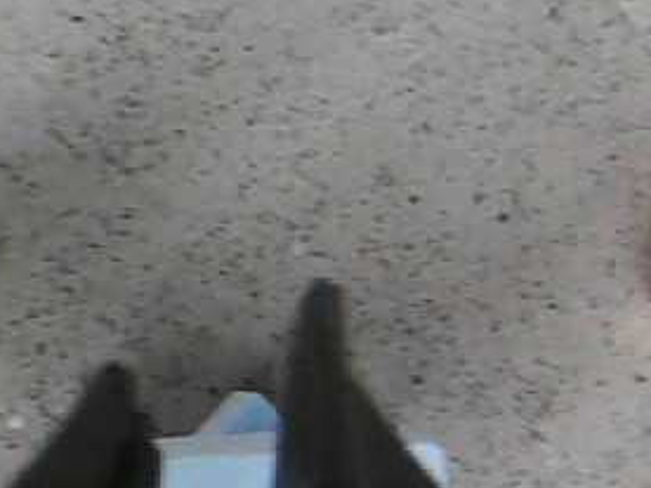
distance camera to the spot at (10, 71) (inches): 11.2
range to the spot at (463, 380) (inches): 11.5
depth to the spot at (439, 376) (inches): 11.4
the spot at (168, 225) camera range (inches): 11.2
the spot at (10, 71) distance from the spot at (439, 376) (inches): 5.2
